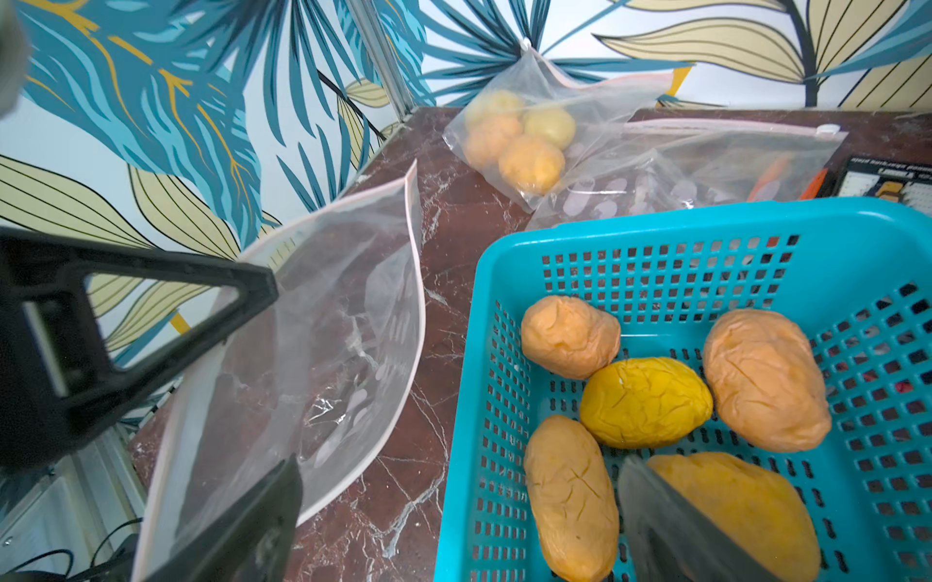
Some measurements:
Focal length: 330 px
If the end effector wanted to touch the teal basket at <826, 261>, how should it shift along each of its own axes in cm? right by 24.0 cm, up by 0.6 cm and forward by 13.8 cm
